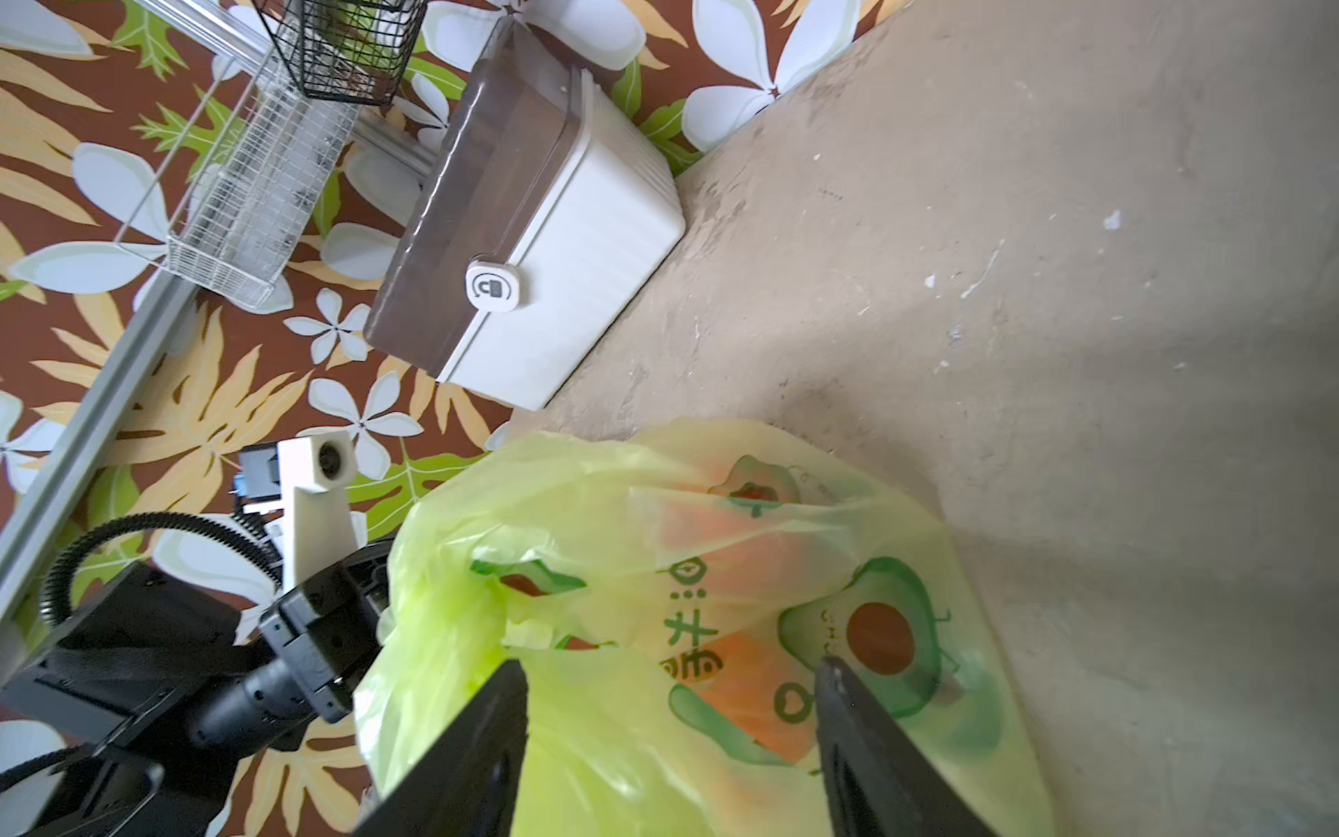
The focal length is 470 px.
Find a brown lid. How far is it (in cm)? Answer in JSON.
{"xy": [513, 126], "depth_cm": 38.3}
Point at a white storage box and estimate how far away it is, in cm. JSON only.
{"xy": [546, 224], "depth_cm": 43.8}
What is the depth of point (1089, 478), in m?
0.170
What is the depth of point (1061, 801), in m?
0.149
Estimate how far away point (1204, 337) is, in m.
0.160
